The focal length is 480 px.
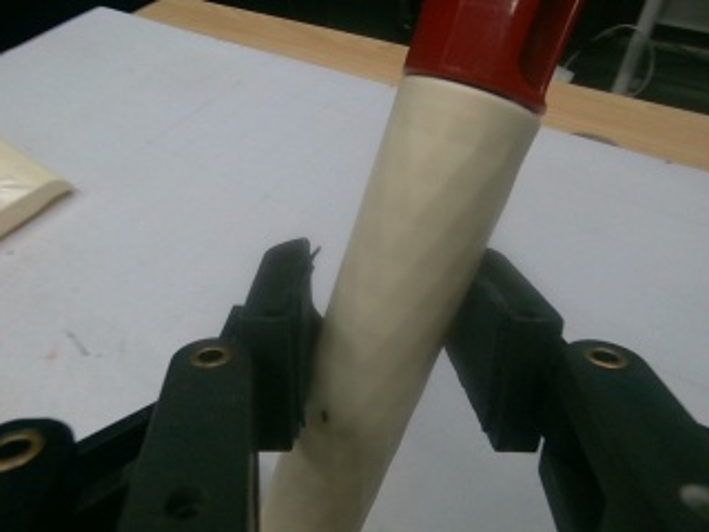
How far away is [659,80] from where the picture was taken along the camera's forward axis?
160.3 cm

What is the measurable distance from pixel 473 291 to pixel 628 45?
64.26 inches

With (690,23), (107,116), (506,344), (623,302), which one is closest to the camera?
(506,344)

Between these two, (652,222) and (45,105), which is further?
(45,105)

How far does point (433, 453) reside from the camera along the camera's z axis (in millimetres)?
196

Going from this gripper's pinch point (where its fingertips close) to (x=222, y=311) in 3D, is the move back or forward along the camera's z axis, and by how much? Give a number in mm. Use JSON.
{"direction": "forward", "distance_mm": 137}

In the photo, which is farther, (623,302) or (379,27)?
(379,27)

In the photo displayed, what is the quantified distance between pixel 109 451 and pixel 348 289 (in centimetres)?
4.4

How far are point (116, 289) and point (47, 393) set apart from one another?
0.064 meters

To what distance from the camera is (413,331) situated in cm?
8.4

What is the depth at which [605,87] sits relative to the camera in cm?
156.4

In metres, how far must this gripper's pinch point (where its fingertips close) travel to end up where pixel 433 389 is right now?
0.115

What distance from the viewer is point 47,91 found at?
16.59 inches

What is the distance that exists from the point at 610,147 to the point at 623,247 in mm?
90

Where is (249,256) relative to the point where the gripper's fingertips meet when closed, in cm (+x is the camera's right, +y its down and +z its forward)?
(-6.6, -1.2, 16.2)

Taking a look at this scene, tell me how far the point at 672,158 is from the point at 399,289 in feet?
1.084

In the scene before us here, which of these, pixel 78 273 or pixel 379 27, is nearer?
pixel 78 273

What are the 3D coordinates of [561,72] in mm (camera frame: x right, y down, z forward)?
(670, -629, 1572)

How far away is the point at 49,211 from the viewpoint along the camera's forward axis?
313mm

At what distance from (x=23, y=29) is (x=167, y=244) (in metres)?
0.863

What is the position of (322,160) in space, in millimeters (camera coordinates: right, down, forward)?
(-22, -72, 329)

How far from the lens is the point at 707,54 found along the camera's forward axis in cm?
158.4

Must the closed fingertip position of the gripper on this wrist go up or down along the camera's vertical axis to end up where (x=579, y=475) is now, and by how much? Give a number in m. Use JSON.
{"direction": "down", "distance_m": 0.022}

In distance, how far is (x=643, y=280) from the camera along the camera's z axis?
0.245m

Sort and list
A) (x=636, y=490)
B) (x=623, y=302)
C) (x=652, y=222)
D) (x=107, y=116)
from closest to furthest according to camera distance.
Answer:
1. (x=636, y=490)
2. (x=623, y=302)
3. (x=652, y=222)
4. (x=107, y=116)

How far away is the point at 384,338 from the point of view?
84 millimetres

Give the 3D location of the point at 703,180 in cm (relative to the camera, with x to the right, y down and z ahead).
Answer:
(20.6, -5.0, 28.8)
